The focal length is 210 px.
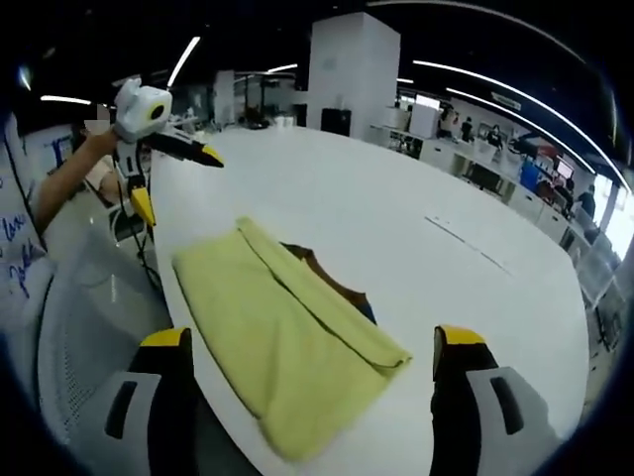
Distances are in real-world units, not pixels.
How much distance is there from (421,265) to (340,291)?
171 mm

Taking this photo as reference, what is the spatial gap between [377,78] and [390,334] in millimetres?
3281

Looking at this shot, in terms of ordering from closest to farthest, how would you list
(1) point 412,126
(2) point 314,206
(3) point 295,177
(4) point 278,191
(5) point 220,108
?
(2) point 314,206
(4) point 278,191
(3) point 295,177
(1) point 412,126
(5) point 220,108

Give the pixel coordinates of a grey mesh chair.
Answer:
(84, 317)

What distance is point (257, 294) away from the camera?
275 millimetres

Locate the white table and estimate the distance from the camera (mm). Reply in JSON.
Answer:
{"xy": [396, 208], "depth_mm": 510}

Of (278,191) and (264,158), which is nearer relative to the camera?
(278,191)

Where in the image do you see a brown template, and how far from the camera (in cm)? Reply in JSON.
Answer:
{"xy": [354, 296], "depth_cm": 28.3}

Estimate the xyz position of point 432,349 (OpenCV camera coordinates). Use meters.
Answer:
(0.158, 0.147, 0.217)

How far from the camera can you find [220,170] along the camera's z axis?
0.689 m

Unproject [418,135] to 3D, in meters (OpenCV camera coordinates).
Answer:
(1.229, -1.205, 2.008)

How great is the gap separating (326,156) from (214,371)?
0.846 metres

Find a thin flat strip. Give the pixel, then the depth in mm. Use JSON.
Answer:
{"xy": [466, 243], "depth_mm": 410}

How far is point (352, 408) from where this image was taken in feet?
0.518

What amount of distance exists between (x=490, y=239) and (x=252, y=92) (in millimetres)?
6167

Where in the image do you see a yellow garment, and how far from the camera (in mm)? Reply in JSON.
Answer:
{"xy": [273, 332], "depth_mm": 230}

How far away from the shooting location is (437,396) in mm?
56

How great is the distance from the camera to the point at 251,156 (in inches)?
32.20

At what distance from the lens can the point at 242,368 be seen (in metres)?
0.188

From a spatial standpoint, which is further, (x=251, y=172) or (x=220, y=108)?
(x=220, y=108)

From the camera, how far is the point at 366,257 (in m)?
0.358

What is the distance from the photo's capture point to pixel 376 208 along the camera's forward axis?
504 mm
